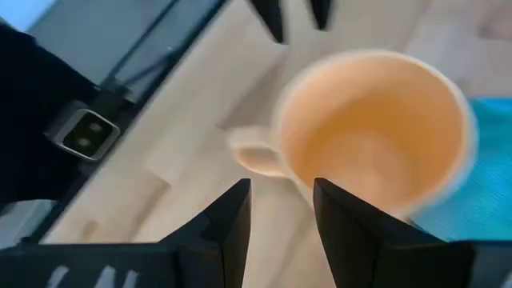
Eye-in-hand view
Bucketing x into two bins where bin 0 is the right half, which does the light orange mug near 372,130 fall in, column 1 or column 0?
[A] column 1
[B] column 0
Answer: [B]
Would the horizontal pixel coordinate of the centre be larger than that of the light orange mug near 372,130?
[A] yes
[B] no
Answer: [B]
